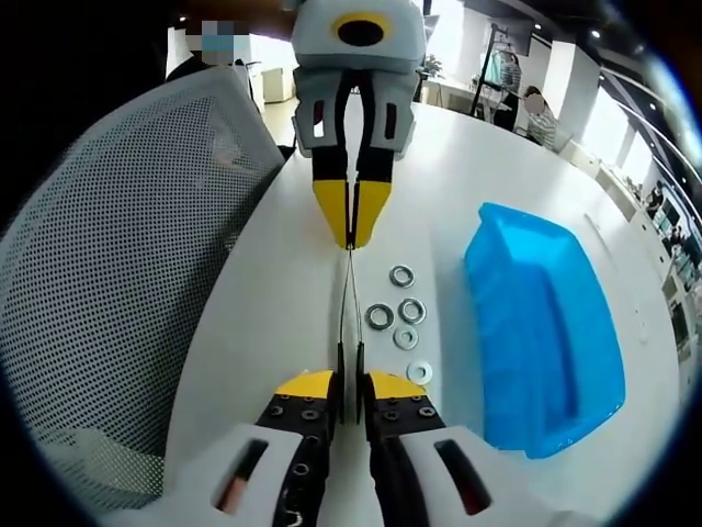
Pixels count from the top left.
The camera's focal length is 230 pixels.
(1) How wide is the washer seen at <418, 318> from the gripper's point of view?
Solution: ~19 mm
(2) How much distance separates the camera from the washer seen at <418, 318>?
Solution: ~147 mm
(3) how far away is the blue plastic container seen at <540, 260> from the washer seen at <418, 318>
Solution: ~148 mm
